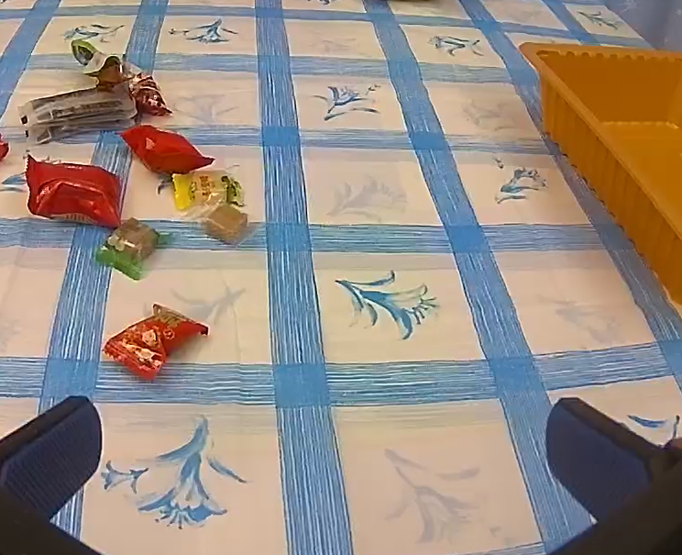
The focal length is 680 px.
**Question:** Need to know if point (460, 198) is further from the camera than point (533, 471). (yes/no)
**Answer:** yes

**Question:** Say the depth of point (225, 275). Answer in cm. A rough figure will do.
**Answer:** 39 cm

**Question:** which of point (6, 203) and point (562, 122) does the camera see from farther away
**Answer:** point (562, 122)

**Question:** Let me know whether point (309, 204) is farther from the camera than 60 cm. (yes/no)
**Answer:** no

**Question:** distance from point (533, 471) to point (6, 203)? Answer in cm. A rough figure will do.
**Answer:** 36 cm

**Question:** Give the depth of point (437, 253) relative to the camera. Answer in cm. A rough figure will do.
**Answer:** 43 cm

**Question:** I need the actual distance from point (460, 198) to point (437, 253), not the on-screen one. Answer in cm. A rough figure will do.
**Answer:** 6 cm

